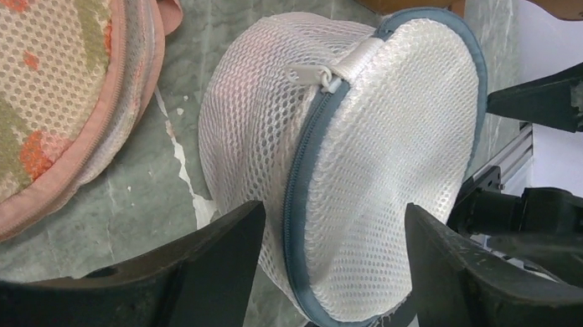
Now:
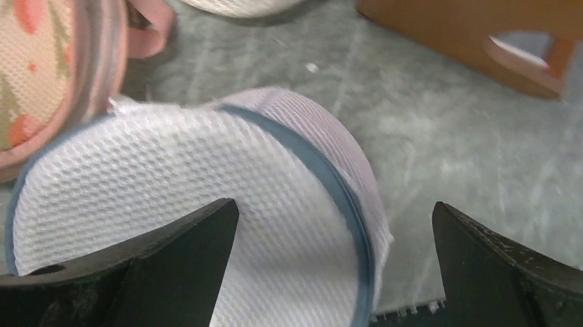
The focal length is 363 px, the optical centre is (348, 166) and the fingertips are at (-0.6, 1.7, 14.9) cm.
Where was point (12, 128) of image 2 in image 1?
[27, 152]
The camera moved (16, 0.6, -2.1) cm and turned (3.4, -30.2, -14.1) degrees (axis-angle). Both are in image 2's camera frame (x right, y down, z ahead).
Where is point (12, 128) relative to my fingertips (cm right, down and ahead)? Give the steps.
Same point in image 1: (27, 152)
Lens distortion: small
Without the rotation = (27, 152) rotated by (-3.4, 30.2, 14.1) degrees = (282, 135)
Shift in x = 282 - 12 = 270 px
Pixels from centre = 282 - 348 = -66 px
Depth = (focal length · move right - pixels from centre · move ahead) / shift = (363 · 16 - (-66) · (-2.1)) / 270 = (5808 - 138.6) / 270 = 5669.4 / 270 = 21.0 cm
Right of the camera ≈ -19.7 cm
Down from the camera ≈ -2.2 cm
From the fingertips = (right, down, depth) - fingertips = (-19.7, -2.2, 21.0) - (-0.6, 1.7, 14.9) = (-19.1, -3.9, 6.1) cm
Is that point where the fingertips would close? no
